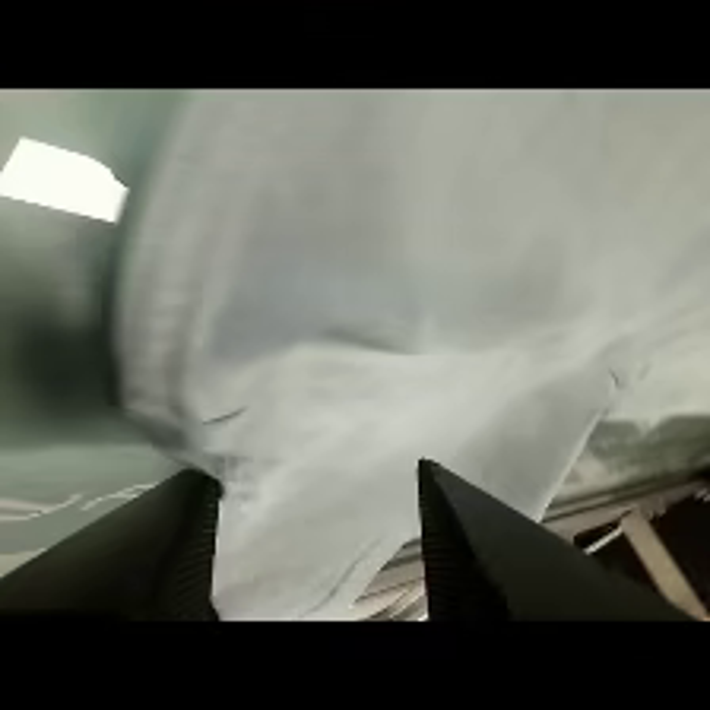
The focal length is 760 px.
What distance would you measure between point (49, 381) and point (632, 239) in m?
0.142

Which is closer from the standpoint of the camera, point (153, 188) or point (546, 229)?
point (153, 188)

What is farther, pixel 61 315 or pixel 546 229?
pixel 546 229

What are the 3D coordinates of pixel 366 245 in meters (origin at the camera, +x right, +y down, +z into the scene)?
(0.006, -0.022, 0.139)

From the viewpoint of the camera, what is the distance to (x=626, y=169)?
0.161 metres

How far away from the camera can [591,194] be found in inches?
6.39

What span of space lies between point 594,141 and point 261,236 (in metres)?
0.070

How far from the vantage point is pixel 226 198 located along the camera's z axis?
11.3 centimetres

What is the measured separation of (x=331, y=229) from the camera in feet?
0.428

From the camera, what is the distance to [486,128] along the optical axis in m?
0.129

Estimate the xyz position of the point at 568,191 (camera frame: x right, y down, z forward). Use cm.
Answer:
(4.9, -3.6, 15.7)

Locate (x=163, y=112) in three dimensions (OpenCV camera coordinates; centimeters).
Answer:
(-2.1, -3.3, 9.7)

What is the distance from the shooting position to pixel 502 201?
5.84 inches

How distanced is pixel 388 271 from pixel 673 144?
6.9cm

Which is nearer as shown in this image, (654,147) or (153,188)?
(153,188)

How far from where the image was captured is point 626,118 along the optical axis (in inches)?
5.74

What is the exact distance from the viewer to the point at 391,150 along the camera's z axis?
122mm

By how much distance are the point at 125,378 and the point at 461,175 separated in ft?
0.231

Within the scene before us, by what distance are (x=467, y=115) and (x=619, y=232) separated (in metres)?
0.077

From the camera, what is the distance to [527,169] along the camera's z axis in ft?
0.472
